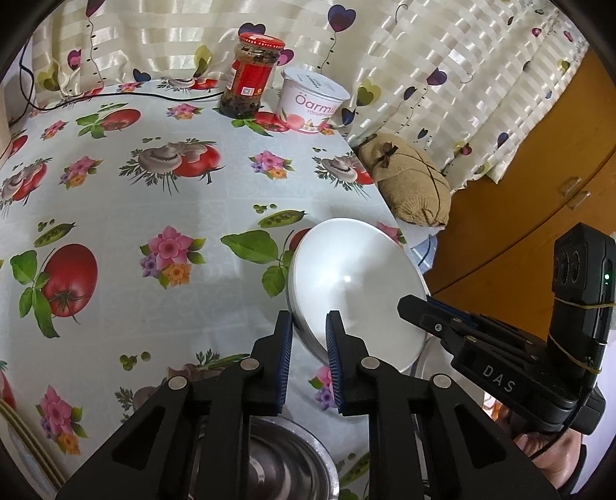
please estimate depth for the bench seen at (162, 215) 18.6 cm
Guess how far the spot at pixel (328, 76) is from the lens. 37.8 cm
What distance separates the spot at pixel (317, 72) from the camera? 38.4 cm
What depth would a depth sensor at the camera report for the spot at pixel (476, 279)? 74.4 cm
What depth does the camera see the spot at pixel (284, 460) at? 12.7 cm
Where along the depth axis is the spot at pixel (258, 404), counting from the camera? 6.3 cm
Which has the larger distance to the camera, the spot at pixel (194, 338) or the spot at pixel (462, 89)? the spot at pixel (462, 89)
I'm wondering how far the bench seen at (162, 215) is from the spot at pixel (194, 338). 11.5 cm
